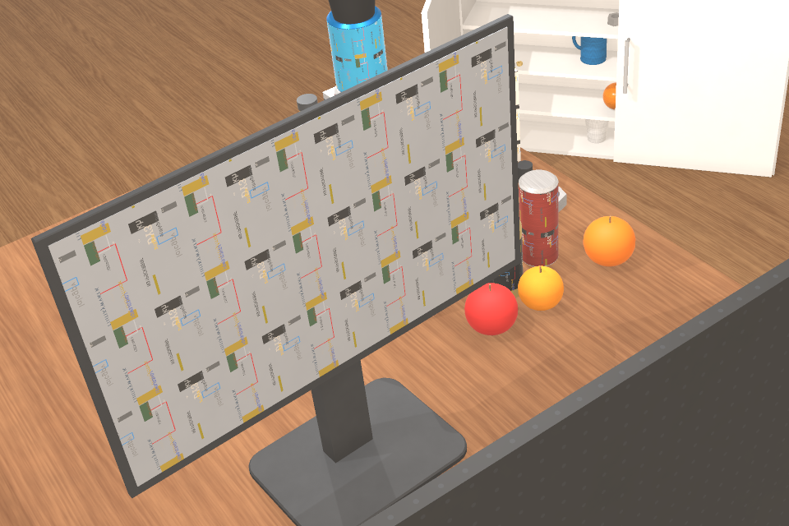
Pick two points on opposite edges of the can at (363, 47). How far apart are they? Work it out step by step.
Real size: about 7.2 cm
Edge pixels: (331, 52), (384, 44)
Apparent size = sqrt((384 - 331)^2 + (52 - 44)^2) = 54 px
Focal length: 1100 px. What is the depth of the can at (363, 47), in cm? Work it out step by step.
Depth = focal length * real size / apparent size = 1100 * 7.2 / 54 = 146.7 cm
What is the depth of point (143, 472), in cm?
108.4
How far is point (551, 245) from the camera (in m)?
1.52
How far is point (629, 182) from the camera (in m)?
3.16
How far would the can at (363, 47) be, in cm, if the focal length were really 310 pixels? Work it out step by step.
Depth = focal length * real size / apparent size = 310 * 7.2 / 54 = 41.3 cm
